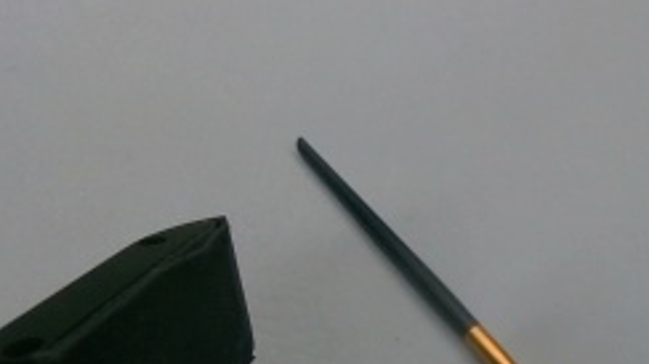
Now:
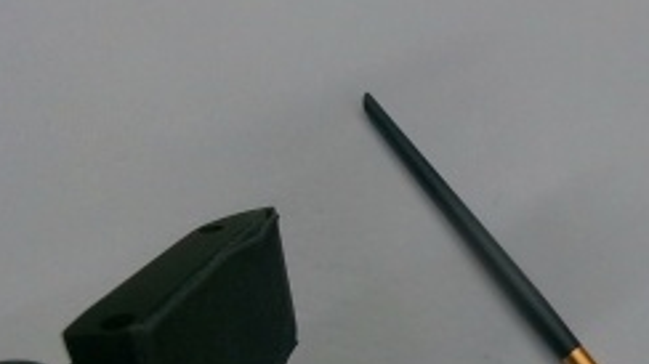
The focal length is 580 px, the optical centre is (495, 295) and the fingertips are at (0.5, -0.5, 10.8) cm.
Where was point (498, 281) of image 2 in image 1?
[410, 279]
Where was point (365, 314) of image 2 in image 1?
[289, 307]
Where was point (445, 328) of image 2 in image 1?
[360, 317]
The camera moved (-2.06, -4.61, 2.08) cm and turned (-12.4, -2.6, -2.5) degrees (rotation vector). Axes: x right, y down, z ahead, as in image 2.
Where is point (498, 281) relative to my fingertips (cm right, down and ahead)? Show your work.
Same point in image 1: (410, 279)
Lens distortion: small
With the camera's turn undone = (410, 279) rotated by (12.4, 2.6, 2.5) degrees = (438, 148)
Disparity in y = 148 - 281 = -133 px
Pixels from centre = 148 - 295 = -147 px
Depth = (focal length * move down - pixels from centre * move ahead) / disparity = (580 * (-4.61) - (-147) * 2.08) / (-133) = (-2673.8 - (-305.76)) / (-133) = -2368.04 / (-133) = 17.8 cm
Right of the camera = (x - centre x) * depth / focal length = (498 - 495) * 17.8 / 580 = 0.1 cm
Down from the camera = (y - centre y) * depth / focal length = (281 - 295) * 17.8 / 580 = -0.4 cm
From the fingertips = (right, down, depth) - fingertips = (0.1, -0.4, 17.8) - (0.5, -0.5, 10.8) = (-0.4, 0.1, 7.0) cm
Would the fingertips close on that exact spot? no
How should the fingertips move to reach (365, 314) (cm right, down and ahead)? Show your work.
Same point in image 1: (289, 307)
Lens distortion: small
With the camera's turn undone = (289, 307) rotated by (12.4, 2.6, 2.5) degrees = (317, 172)
Disparity in y = 172 - 314 = -142 px
Pixels from centre = 172 - 295 = -123 px
Depth = (focal length * move down - pixels from centre * move ahead) / disparity = (580 * (-4.61) - (-123) * 2.08) / (-142) = (-2673.8 - (-255.84)) / (-142) = -2417.96 / (-142) = 17.0 cm
Right of the camera = (x - centre x) * depth / focal length = (365 - 495) * 17.0 / 580 = -3.8 cm
Down from the camera = (y - centre y) * depth / focal length = (314 - 295) * 17.0 / 580 = 0.6 cm
From the fingertips = (right, down, depth) - fingertips = (-3.8, 0.6, 17.0) - (0.5, -0.5, 10.8) = (-4.3, 1.1, 6.2) cm
Would the fingertips close on that exact spot? no
